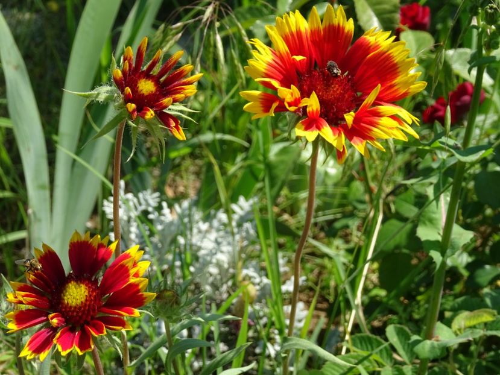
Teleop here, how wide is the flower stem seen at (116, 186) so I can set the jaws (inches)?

I'd estimate 0.1 inches.

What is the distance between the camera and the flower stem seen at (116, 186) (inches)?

Its depth is about 18.4 inches.

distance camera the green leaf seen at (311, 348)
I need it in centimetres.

Maybe 48.0 centimetres.

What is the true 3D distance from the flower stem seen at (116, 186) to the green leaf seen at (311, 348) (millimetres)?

About 120 millimetres.

